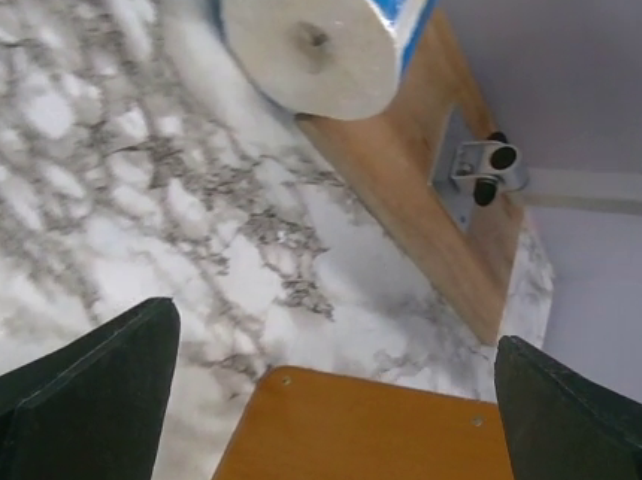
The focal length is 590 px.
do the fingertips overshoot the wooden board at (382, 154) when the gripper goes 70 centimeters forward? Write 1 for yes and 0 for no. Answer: 1
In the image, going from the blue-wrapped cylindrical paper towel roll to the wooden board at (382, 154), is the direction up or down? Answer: down
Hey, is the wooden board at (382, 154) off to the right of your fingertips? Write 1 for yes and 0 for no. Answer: 1
